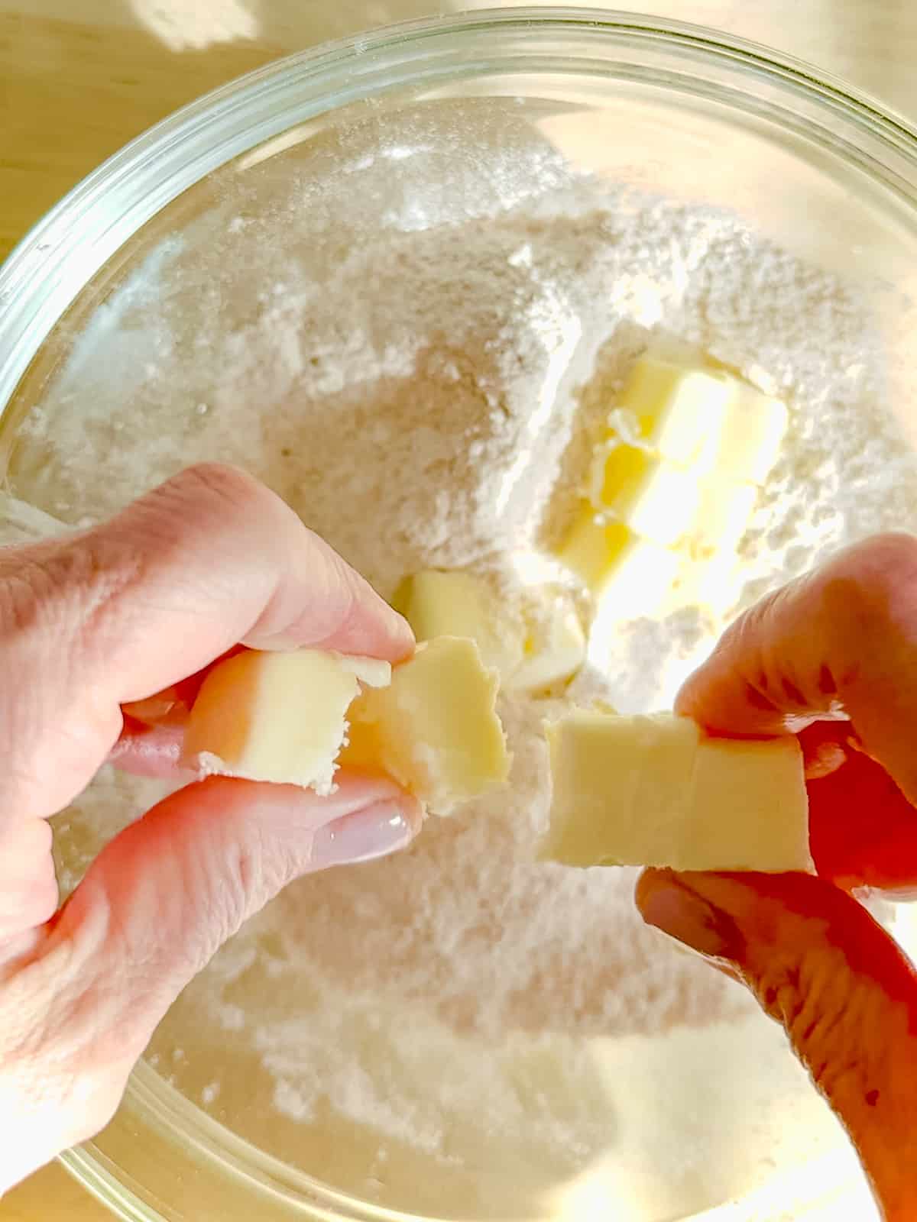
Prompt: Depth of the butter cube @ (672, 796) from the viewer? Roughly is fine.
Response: approximately 24 centimeters

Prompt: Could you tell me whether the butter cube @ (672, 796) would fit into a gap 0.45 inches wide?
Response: no

